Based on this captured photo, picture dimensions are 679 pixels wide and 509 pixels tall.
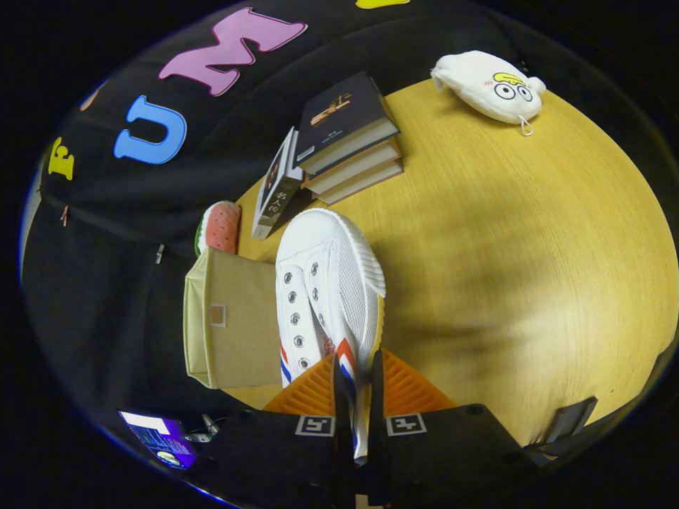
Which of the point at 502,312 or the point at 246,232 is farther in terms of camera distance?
the point at 246,232

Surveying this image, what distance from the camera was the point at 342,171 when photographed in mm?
341

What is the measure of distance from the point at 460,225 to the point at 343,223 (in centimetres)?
17.8

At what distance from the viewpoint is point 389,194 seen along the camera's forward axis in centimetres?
35.0

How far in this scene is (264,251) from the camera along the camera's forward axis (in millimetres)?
575

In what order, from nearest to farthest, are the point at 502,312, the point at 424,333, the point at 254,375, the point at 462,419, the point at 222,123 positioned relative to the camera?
the point at 462,419, the point at 502,312, the point at 424,333, the point at 254,375, the point at 222,123

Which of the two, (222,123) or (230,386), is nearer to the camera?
(230,386)

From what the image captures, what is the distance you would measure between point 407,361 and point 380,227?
0.724 ft

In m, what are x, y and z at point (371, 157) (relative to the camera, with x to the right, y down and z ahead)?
(0.044, -0.163, 0.309)

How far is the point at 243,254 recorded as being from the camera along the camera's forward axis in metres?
0.662

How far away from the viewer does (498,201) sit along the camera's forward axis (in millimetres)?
228

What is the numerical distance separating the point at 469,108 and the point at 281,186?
378 mm

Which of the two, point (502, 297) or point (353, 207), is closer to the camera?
point (502, 297)

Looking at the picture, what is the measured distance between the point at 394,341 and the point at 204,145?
0.878m

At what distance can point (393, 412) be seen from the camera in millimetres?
71

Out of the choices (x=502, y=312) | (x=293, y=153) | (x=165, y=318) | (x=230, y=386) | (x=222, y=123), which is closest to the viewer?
(x=502, y=312)

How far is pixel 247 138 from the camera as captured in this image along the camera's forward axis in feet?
2.169

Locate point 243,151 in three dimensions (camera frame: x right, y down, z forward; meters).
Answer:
(-0.352, -0.425, 0.710)

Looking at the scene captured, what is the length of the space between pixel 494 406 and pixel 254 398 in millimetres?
558

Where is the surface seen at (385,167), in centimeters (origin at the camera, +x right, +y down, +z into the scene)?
(6.9, -15.6, 33.0)

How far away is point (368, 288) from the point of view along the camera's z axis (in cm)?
13.3

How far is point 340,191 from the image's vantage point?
1.290ft

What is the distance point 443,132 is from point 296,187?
0.275m
